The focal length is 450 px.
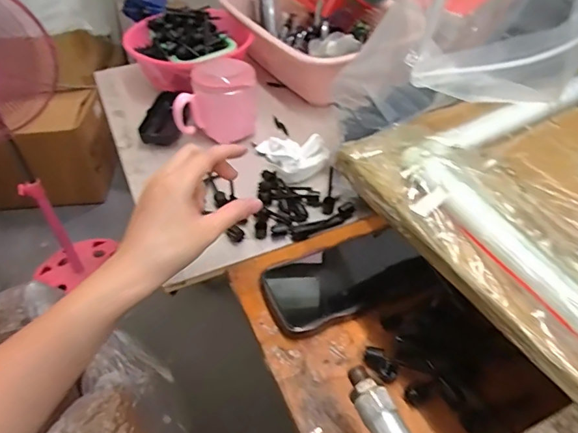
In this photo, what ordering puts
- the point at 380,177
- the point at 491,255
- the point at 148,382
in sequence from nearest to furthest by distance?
1. the point at 491,255
2. the point at 380,177
3. the point at 148,382

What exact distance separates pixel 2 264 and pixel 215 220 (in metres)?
1.36

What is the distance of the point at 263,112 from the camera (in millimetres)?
637

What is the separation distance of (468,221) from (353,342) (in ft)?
0.52

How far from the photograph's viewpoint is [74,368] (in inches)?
13.36

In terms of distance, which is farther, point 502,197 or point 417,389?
point 417,389

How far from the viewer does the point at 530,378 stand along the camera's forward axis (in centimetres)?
35.2

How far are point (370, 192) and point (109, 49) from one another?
154.1cm

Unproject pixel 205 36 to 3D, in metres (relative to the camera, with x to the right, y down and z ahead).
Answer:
(-0.122, -0.263, 0.658)

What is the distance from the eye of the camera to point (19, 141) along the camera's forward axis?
1323 millimetres

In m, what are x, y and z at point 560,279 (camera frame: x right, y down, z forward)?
(0.151, 0.035, 0.256)

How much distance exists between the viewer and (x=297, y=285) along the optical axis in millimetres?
453

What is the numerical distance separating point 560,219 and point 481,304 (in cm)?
8.9

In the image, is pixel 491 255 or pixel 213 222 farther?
pixel 213 222

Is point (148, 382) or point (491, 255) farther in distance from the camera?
point (148, 382)

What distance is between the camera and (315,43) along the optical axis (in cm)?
67.6

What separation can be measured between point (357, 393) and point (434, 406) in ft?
0.31

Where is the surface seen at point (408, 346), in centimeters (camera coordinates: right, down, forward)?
(9.9, 10.8, 37.9)

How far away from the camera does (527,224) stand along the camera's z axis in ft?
0.97

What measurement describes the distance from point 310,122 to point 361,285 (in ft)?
0.83

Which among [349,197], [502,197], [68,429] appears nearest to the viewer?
[502,197]

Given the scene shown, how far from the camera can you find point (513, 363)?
1.189ft

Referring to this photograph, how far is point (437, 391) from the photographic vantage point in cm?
36.0
